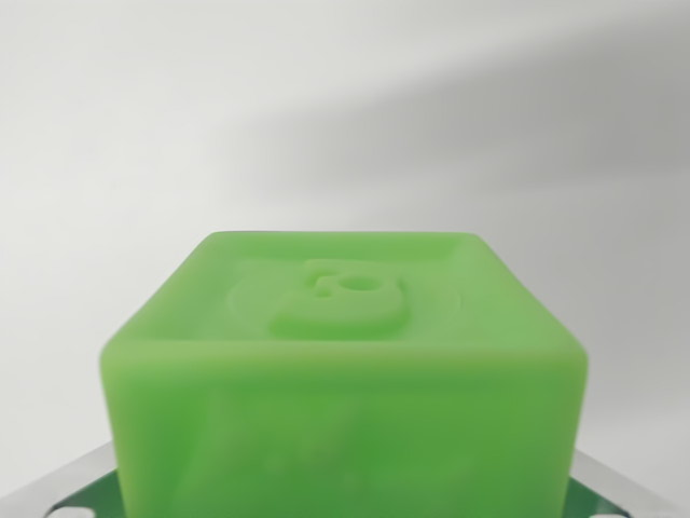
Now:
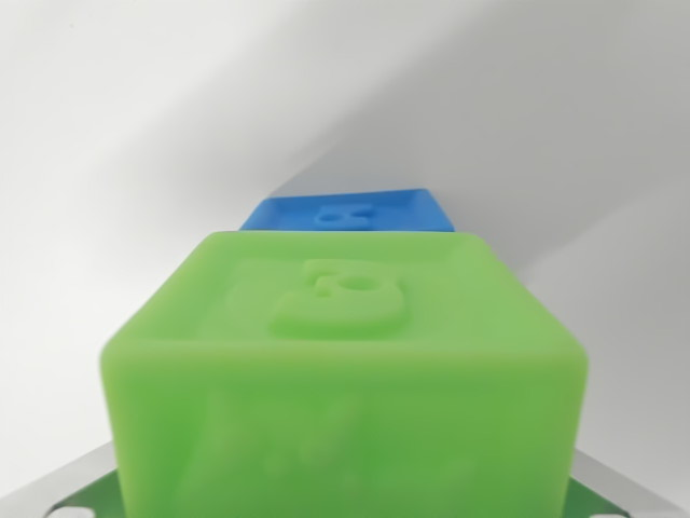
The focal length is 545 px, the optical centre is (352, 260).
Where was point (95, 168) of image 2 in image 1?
[200, 236]
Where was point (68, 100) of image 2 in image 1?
[201, 198]
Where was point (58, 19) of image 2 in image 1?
[214, 158]
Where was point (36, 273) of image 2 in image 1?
[139, 278]
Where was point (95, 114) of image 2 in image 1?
[212, 210]
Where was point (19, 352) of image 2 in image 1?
[108, 317]
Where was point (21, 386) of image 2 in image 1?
[99, 336]
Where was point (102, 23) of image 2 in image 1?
[237, 169]
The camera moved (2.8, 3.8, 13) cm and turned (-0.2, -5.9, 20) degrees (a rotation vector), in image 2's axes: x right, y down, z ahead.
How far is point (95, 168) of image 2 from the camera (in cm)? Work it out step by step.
In image 1: (200, 236)
Lens distortion: small
Corrected for the turn = (200, 236) rotated by (0.2, 5.9, -20) degrees = (259, 277)
Parallax in x = 259 − 95 = 164 px
Pixels from centre = 259 − 352 = -93 px
Depth = (focal length × move right − pixels from centre × move ahead) / parallax = (545 × 2.8 − (-93) × 13) / 164 = (1526 − (-1209)) / 164 = 2735 / 164 = 16.7 cm
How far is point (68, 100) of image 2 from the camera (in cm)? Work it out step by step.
In image 1: (201, 198)
Lens distortion: small
Corrected for the turn = (201, 198) rotated by (0.2, 5.9, -20) degrees = (247, 242)
Parallax in x = 247 − 68 = 179 px
Pixels from centre = 247 − 352 = -105 px
Depth = (focal length × move right − pixels from centre × move ahead) / parallax = (545 × 2.8 − (-105) × 13) / 179 = (1526 − (-1365)) / 179 = 2891 / 179 = 16.2 cm
